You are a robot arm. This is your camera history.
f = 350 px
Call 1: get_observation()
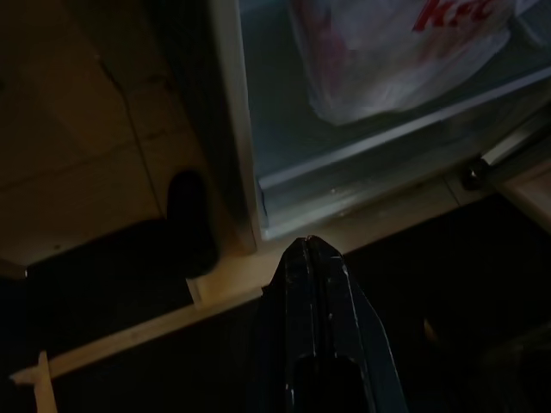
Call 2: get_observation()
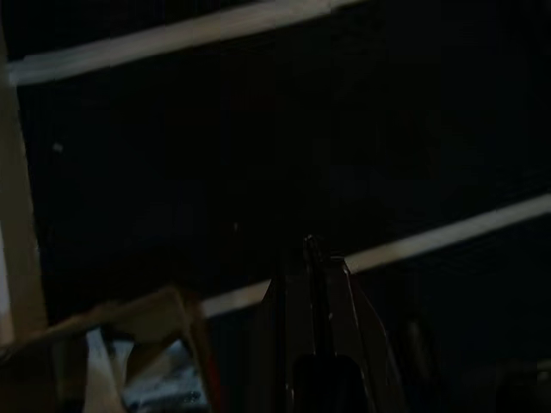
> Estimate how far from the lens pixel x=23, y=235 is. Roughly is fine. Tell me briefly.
The depth is 0.59 meters.
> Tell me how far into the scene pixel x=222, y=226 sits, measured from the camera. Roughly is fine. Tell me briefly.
It's about 0.63 meters away.
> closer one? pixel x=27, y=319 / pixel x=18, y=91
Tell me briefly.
Pixel x=27, y=319 is nearer the lens.
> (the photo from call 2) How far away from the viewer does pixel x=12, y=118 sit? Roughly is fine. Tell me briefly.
Pixel x=12, y=118 sits about 0.67 meters away.
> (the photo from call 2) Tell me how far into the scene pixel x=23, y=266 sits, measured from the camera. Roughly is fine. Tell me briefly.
Its depth is about 0.57 meters.
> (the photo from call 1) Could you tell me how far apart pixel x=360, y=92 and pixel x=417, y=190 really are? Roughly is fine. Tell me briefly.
The distance is about 0.36 meters.
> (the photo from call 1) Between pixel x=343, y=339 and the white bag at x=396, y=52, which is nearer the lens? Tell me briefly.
Pixel x=343, y=339 is the nearer one.
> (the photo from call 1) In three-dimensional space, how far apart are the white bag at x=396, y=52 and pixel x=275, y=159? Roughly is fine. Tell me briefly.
Best guess: 0.16 meters.
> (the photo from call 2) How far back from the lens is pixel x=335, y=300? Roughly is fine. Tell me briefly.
Its depth is about 0.08 meters.
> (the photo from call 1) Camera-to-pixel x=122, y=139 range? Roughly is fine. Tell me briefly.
The depth is 0.69 meters.
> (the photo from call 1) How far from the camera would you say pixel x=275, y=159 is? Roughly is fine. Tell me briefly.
Somewhere near 0.38 meters.
